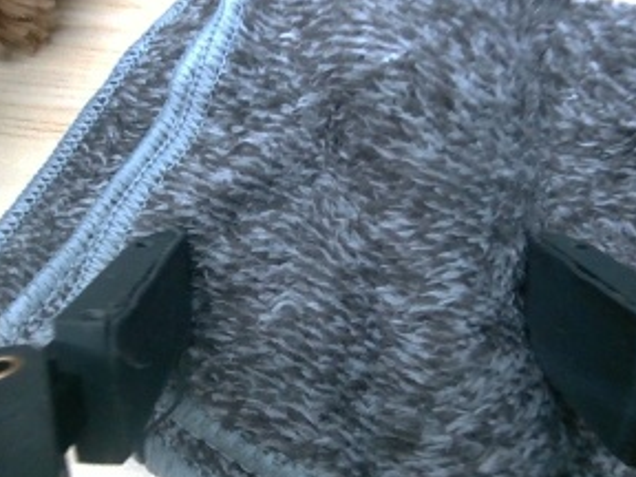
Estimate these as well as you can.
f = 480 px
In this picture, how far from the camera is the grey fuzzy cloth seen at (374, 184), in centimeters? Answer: I'd say 9.9 centimeters.
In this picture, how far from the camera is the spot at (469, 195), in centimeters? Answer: Its depth is about 9.7 centimeters.
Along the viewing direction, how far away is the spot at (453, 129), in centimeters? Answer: Close to 10.0 centimeters.
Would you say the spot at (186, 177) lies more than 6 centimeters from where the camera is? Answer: yes
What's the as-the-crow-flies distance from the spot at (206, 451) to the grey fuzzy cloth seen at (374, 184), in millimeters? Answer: It's about 60 millimeters.
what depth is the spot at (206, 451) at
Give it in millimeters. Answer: It's about 88 millimeters away.
